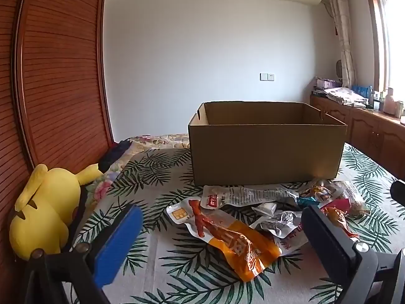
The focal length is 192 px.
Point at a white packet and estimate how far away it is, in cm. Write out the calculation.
Pixel: (243, 196)
Opposite edges: (200, 198), (297, 196)
Span in pixels = √((297 - 200)² + (198 - 196)²) = 97 px
Physical span ≈ 16.5 cm
Distance = focal length × physical span / span in pixels = 192 × 16.5 / 97 = 32.7 cm
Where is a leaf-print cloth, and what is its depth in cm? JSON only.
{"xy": [174, 296], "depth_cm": 16.1}
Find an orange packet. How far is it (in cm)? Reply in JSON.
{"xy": [240, 246], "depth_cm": 21.3}
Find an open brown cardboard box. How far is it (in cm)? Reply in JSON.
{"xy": [264, 143], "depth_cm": 32.9}
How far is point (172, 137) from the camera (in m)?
1.406
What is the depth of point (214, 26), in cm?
180.1
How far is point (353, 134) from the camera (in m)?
1.477
